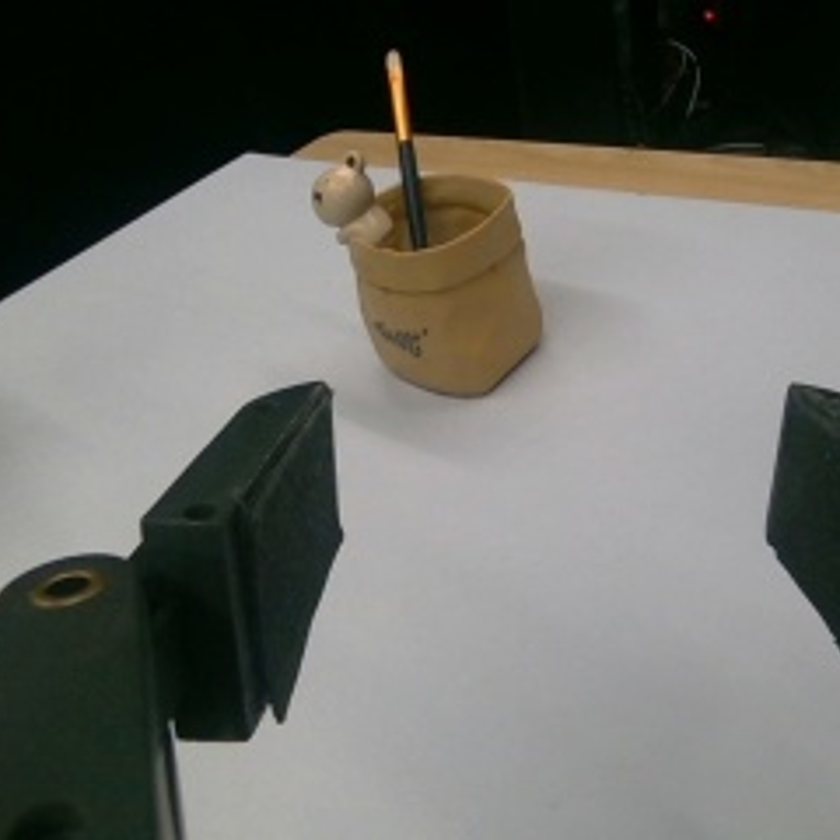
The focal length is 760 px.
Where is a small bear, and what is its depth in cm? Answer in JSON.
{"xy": [344, 204], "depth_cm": 31.6}
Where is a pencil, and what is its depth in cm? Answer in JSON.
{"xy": [400, 103], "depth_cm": 34.3}
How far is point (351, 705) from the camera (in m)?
0.245
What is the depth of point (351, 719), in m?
0.241
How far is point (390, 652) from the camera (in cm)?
25.6
